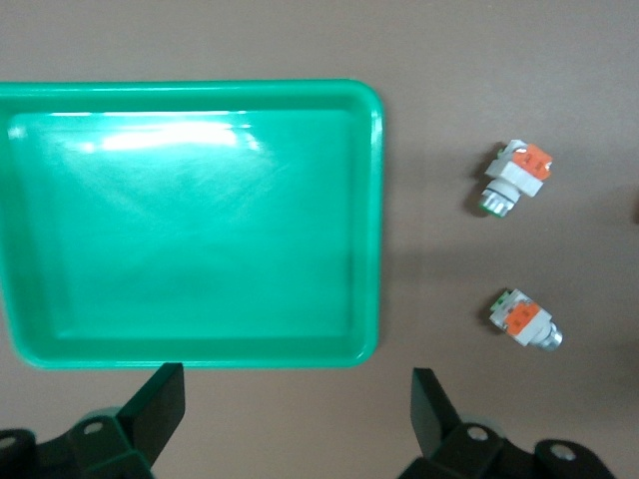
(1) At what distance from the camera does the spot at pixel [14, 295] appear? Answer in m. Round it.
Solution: around 0.34m
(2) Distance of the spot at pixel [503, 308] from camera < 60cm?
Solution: yes
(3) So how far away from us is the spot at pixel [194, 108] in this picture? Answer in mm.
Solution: around 323mm
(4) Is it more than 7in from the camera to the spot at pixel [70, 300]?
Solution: yes
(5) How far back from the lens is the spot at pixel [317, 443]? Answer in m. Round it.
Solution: around 0.41m
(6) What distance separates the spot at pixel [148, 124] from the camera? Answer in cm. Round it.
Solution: around 33cm
